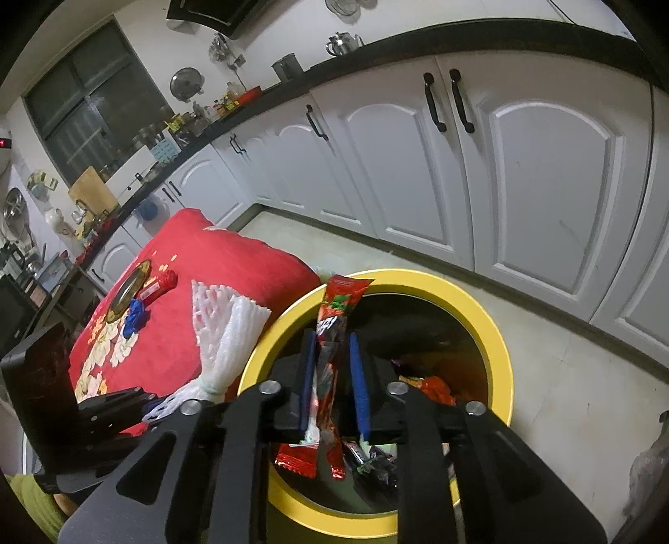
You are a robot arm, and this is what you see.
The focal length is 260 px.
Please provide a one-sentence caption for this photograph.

A black gripper holds a shiny wrapper over an open container in a kitchen.

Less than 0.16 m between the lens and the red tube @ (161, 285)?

no

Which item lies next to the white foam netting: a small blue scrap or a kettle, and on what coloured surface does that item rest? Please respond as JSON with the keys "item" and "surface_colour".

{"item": "small blue scrap", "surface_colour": "red"}

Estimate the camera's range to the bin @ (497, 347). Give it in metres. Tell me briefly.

I'd estimate 0.174 m.

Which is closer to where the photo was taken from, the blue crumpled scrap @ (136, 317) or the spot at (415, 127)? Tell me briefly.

Pretty sure it's the blue crumpled scrap @ (136, 317).

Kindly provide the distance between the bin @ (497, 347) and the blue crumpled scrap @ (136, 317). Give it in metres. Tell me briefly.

They're about 0.496 m apart.

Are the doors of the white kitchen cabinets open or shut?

The doors of the white cabinets are shut.

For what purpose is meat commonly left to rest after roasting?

To retain its juices

